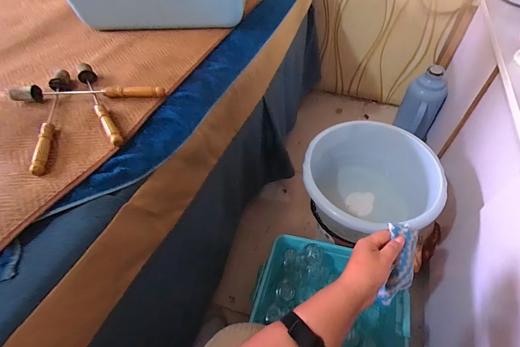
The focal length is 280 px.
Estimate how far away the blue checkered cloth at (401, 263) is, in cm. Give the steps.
Edge pixels: (399, 223), (387, 305)
Real size ~ 13.5 cm
Size in the image = sqrt((399 - 387)**2 + (305 - 223)**2) = 83 px
Depth = focal length * real size / size in the image = 280 * 13.5 / 83 = 45.5 cm
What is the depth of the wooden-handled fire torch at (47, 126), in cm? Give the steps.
Edge pixels: (62, 69), (38, 175)
Real size ~ 17.8 cm
Size in the image = sqrt((62 - 38)**2 + (175 - 69)**2) = 109 px
Depth = focal length * real size / size in the image = 280 * 17.8 / 109 = 45.7 cm
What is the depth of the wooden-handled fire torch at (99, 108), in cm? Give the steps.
Edge pixels: (80, 62), (121, 144)
Real size ~ 15.8 cm
Size in the image = sqrt((121 - 80)**2 + (144 - 62)**2) = 92 px
Depth = focal length * real size / size in the image = 280 * 15.8 / 92 = 48.1 cm
